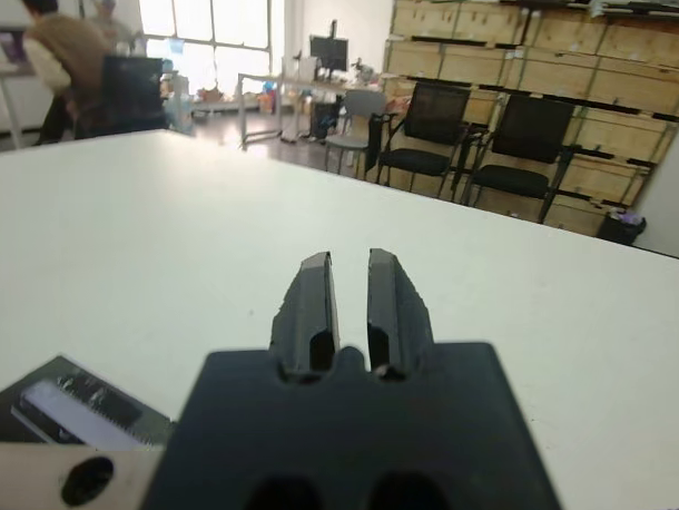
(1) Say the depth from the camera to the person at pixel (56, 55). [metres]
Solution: 1.73m
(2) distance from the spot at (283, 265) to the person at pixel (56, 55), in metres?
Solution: 2.18m
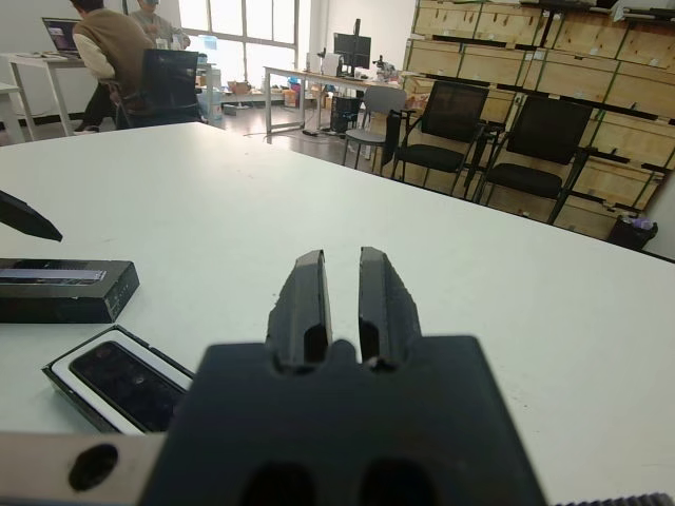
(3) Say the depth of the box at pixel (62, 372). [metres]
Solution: 0.18m
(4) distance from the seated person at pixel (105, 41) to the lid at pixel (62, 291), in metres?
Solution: 2.24m
